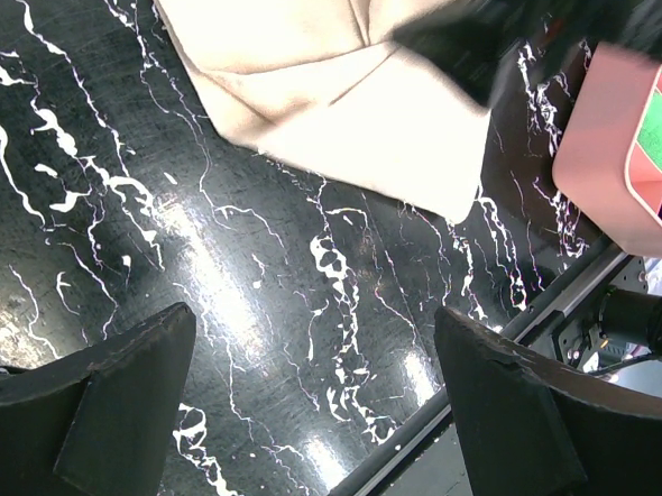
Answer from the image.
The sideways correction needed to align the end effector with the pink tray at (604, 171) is 274 mm to the right.
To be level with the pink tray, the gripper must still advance 256 mm.
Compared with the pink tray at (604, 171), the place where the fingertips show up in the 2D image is lower.
